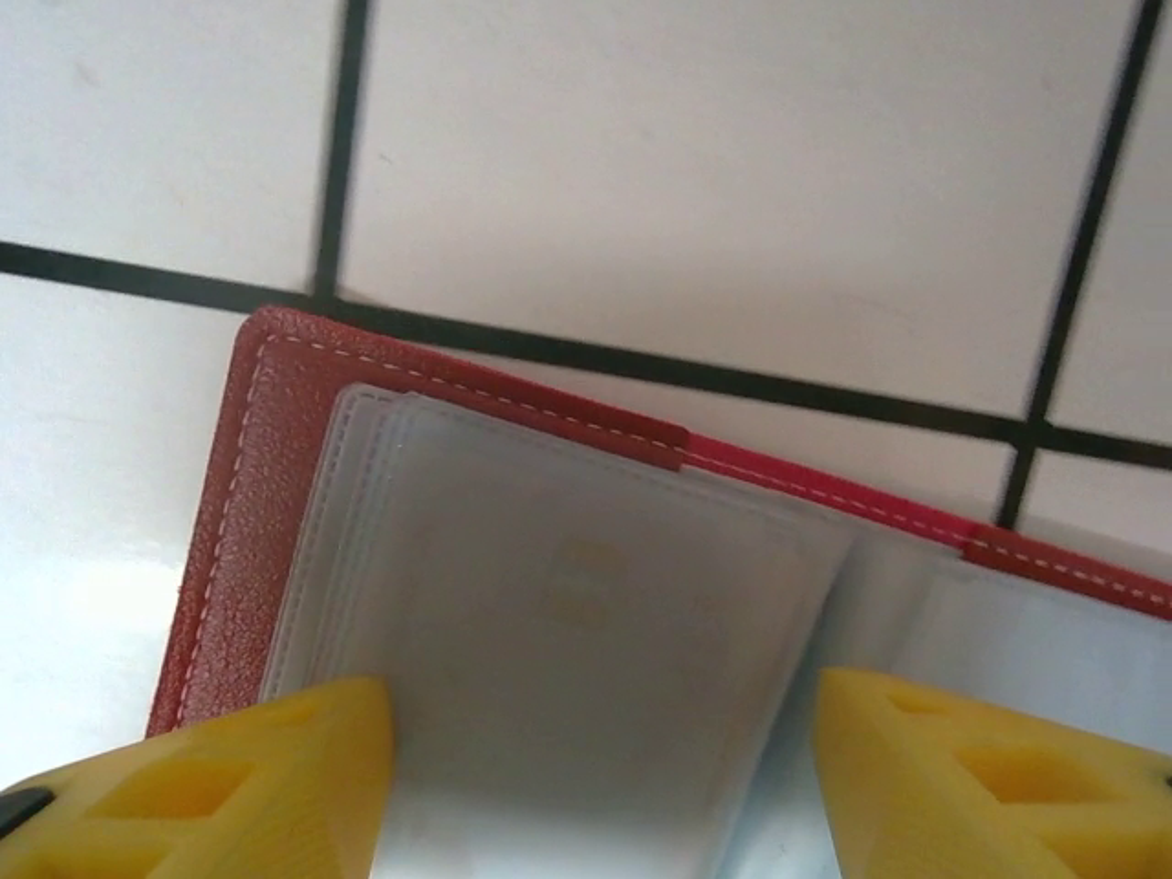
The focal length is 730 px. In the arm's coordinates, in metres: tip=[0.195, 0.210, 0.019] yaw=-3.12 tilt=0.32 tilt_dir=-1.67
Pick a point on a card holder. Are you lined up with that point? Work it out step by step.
Card holder: pixel (237, 495)
Where the gripper would land: (600, 703)
Gap right in the picture ≈ -0.047 m
Gap up in the picture ≈ 0.028 m
Picture right, in the arm's axes = (cos(yaw), sin(yaw)) = (cos(-3.12), sin(-3.12)) = (-1.000, -0.022)
Picture up, in the arm's axes = (-sin(yaw), cos(yaw)) = (0.022, -1.000)
Move = gap right × picture right + gap up × picture up = -0.047 × (-1.000, -0.022) + 0.028 × (0.022, -1.000) = (0.048, -0.027) m
Goal = tip + move = (0.195, 0.210) + (0.048, -0.027) = (0.243, 0.183) m
Length of the move = √(0.048² + (-0.027)²) = 0.055 m
Lined up (within 0.02 m)? 0.055 ≥ 0.02, so no
